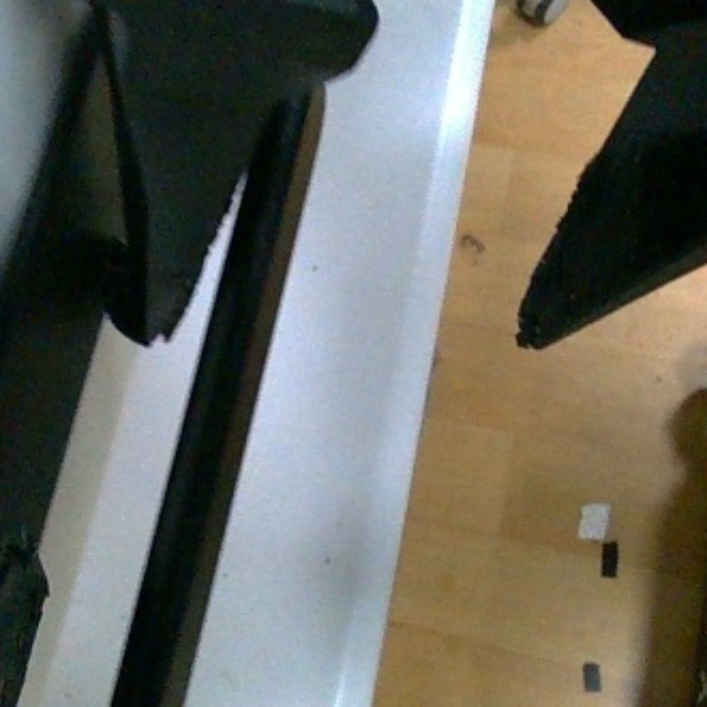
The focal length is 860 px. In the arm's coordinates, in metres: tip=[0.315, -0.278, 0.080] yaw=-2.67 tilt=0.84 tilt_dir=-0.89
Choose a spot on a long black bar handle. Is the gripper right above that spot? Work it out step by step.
Long black bar handle: at (198, 508)
Where the gripper would land: (466, 620)
Offset right in the picture ≈ -0.023 m
Offset up in the picture ≈ 0.006 m
Picture right, in the arm's axes = (cos(yaw), sin(yaw)) = (cos(-2.67), sin(-2.67)) = (-0.891, -0.454)
Picture up, in the arm's axes = (-sin(yaw), cos(yaw)) = (0.454, -0.891)
Move = offset right · picture right + offset up · picture up = -0.023 · (-0.891, -0.454) + 0.006 · (0.454, -0.891) = (0.023, 0.005) m
Goal = tip + move = (0.315, -0.278) + (0.023, 0.005) = (0.338, -0.273) m
Distance to move = √(0.023² + 0.005²) = 0.024 m
Lined up (within 0.02 m)? 0.024 ≥ 0.02, so no
